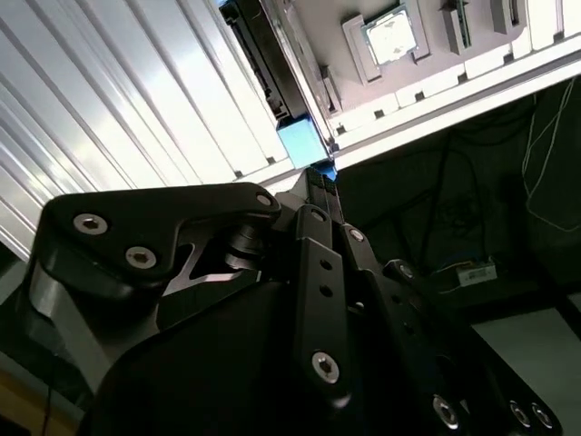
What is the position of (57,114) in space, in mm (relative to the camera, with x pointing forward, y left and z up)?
(367, 239, 105)

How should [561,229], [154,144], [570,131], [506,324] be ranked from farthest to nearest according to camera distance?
[506,324] → [561,229] → [570,131] → [154,144]

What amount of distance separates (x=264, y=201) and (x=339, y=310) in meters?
0.05

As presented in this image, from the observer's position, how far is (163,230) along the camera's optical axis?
0.270 ft

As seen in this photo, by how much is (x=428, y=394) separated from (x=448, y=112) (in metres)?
0.33

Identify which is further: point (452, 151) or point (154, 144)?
point (452, 151)

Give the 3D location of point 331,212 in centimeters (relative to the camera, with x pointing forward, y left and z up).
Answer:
(13.8, -1.6, 0.2)

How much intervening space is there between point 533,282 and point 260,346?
1844mm

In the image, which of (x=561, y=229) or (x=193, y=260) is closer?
(x=193, y=260)

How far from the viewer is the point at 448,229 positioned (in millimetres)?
1412

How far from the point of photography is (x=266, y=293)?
86 millimetres

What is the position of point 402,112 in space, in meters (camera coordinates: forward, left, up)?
(0.349, -0.110, 0.102)

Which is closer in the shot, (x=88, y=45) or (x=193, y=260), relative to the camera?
(x=193, y=260)

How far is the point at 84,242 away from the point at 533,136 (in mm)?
1457

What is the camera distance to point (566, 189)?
1.31 meters

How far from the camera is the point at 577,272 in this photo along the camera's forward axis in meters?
1.52

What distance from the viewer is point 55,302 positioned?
73 millimetres

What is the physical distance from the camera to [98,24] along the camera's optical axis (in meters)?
0.32

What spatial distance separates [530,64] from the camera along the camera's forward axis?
1.044ft

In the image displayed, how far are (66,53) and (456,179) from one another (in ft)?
4.13

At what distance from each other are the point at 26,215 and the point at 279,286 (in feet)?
1.57

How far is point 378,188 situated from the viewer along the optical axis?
1.33 m

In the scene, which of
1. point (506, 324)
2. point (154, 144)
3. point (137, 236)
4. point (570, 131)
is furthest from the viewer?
point (506, 324)
